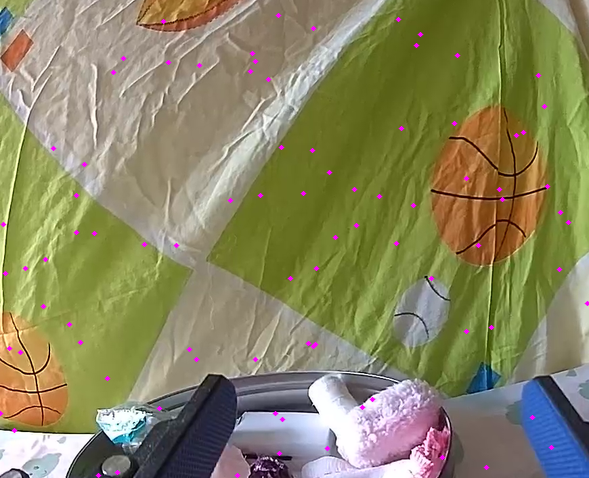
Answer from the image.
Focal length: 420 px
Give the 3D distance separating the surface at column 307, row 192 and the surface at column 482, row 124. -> 7.5in.
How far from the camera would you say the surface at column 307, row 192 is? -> 15.5in.
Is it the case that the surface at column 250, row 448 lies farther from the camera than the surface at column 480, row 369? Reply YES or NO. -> NO.
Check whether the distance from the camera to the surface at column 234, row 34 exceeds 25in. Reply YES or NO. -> NO.
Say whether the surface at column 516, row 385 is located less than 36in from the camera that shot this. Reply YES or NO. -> YES.
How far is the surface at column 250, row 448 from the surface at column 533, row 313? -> 12.7in.
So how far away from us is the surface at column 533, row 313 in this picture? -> 15.5in.
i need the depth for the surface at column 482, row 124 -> 15.1in.
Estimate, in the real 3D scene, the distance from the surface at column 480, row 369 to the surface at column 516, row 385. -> 1.8in.
